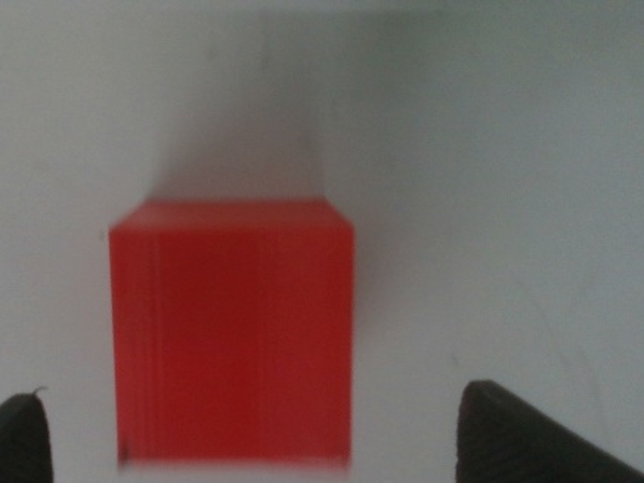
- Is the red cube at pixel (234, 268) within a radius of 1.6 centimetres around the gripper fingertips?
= No.
